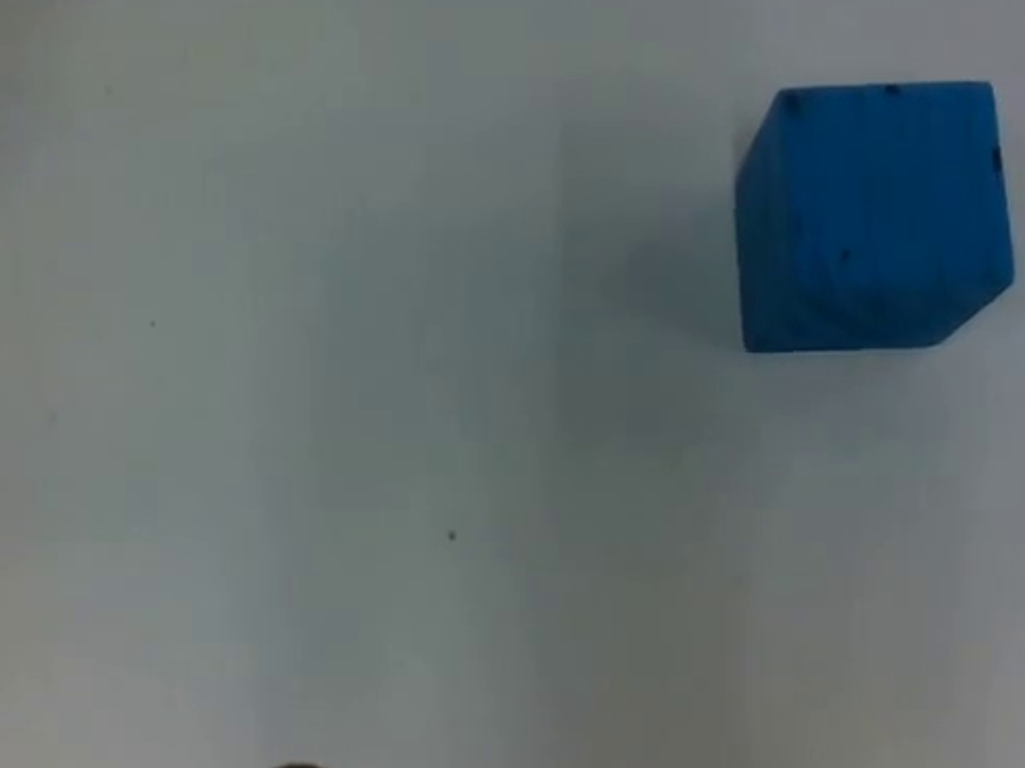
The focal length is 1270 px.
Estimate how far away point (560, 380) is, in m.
0.34
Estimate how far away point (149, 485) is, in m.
0.34
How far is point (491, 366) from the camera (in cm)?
34.0
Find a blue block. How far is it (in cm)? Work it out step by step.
Pixel: (873, 213)
Edge pixels: (734, 223), (1008, 210)
Apparent size = √((1008 - 734)² + (223 - 210)²) = 274 px
Real size ≈ 6.7 cm
Distance from the camera = focal length · real size / apparent size = 1270 · 6.7 / 274 = 31.1 cm
